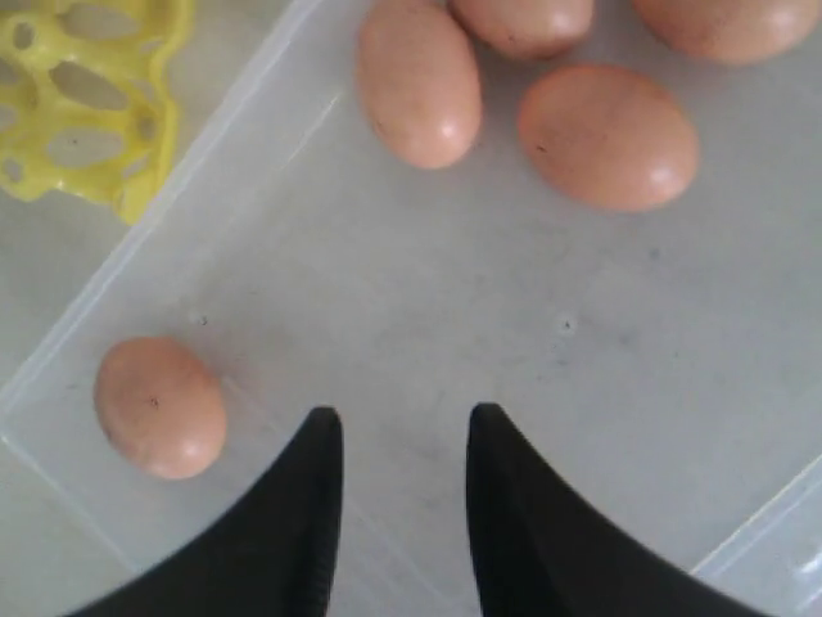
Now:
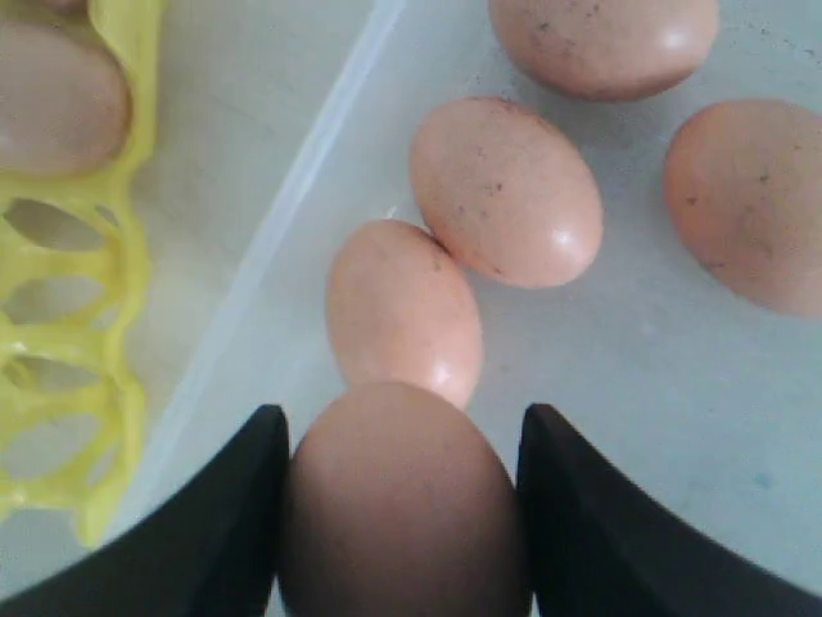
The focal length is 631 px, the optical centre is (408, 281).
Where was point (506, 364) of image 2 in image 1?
[484, 140]
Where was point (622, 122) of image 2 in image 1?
out of view
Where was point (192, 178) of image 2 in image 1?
out of view
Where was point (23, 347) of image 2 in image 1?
[73, 57]
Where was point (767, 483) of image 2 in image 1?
[660, 250]
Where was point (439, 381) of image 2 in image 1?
[442, 121]
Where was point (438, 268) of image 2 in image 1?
[455, 31]
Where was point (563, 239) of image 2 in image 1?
[557, 17]
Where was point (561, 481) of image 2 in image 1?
on the gripper
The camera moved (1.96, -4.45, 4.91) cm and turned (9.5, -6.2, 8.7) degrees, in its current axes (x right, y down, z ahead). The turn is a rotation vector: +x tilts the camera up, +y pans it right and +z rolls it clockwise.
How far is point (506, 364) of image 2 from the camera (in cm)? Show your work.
In image 1: (484, 140)
Lens distortion: small
Corrected for the turn = (484, 140) rotated by (-9.5, 6.2, -8.7) degrees = (537, 230)
Shift in y = 230 - 364 = -134 px
Pixels from centre = 230 - 281 = -51 px
Depth = (focal length × move down - pixels from centre × move ahead) / shift = (631 × (-4.45) - (-51) × 4.91) / (-134) = (-2807.95 - (-250.41)) / (-134) = -2557.54 / (-134) = 19.1 cm
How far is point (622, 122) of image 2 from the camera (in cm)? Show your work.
In image 1: out of view, so can't triangulate
Depth by eye ≈ 18.7 cm
